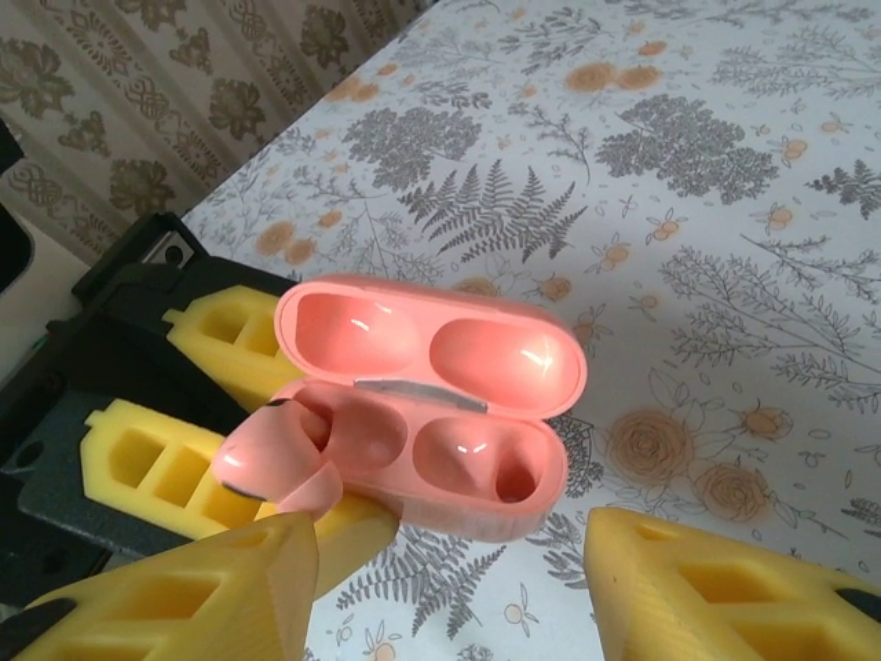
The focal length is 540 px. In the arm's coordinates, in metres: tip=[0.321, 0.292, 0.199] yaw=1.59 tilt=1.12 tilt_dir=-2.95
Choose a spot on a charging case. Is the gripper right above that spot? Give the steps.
Charging case: at (474, 463)
Where the gripper would land: (469, 550)
Gap right in the image: about 0.003 m
Gap up in the image: about 0.015 m
Image right, in the arm's axes = (cos(yaw), sin(yaw)) = (cos(1.59), sin(1.59)) = (-0.019, 1.000)
Image up, in the arm's axes = (-sin(yaw), cos(yaw)) = (-1.000, -0.019)
Move = gap right * image right + gap up * image up = 0.003 * (-0.019, 1.000) + 0.015 * (-1.000, -0.019) = (-0.015, 0.003) m
New position = tip + move = (0.321, 0.292) + (-0.015, 0.003) = (0.306, 0.295) m
Length of the move = sqrt((-0.015)^2 + 0.003^2) = 0.015 m
Lined up (within 0.02 m)? 0.015 < 0.02, so yes
